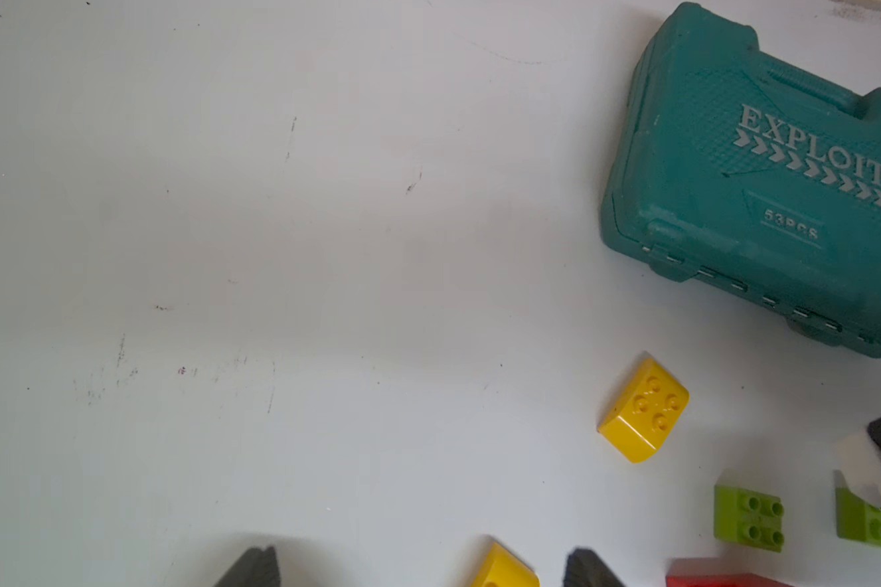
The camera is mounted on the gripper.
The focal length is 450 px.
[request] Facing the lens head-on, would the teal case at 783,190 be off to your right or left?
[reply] left
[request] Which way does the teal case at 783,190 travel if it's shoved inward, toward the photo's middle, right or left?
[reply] left
